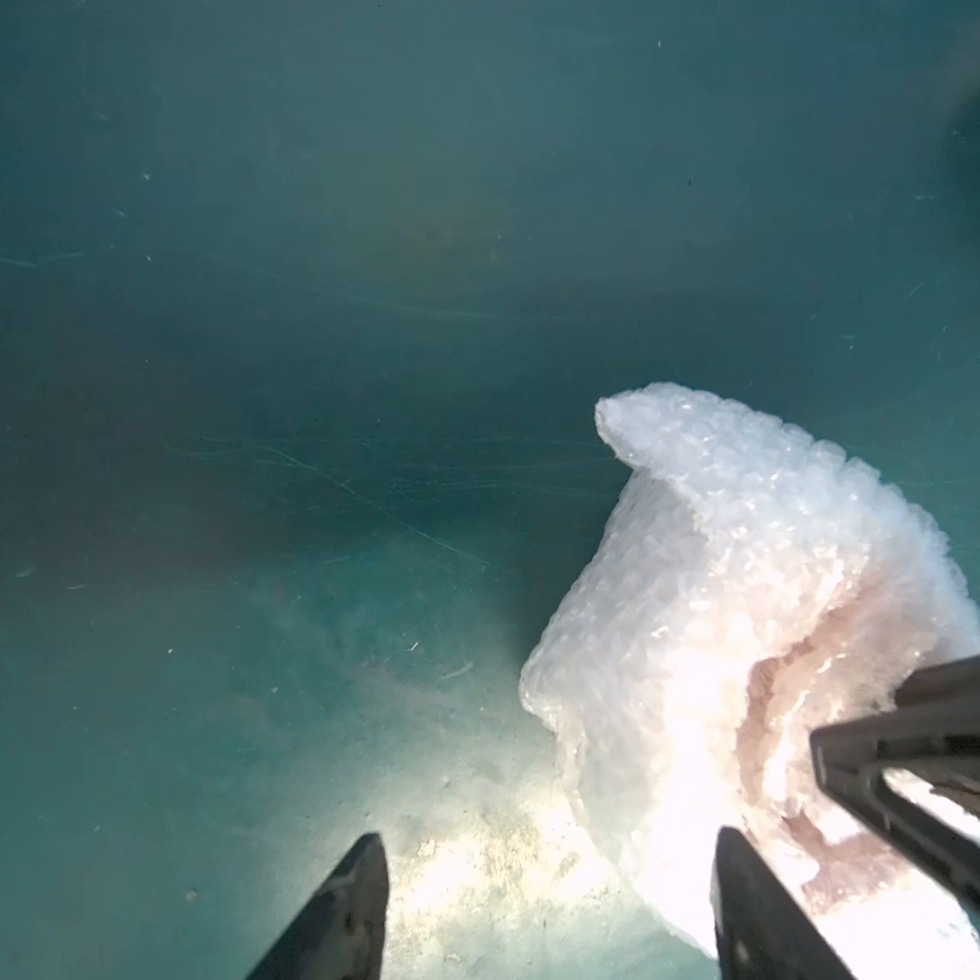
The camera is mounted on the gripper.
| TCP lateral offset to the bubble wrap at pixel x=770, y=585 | Right by 48 millimetres |
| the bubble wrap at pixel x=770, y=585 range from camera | 122 millimetres |
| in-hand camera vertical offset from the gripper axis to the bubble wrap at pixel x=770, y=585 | Up by 16 millimetres |
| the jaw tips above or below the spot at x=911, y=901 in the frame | Above |
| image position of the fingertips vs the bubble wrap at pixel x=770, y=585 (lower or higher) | Lower |
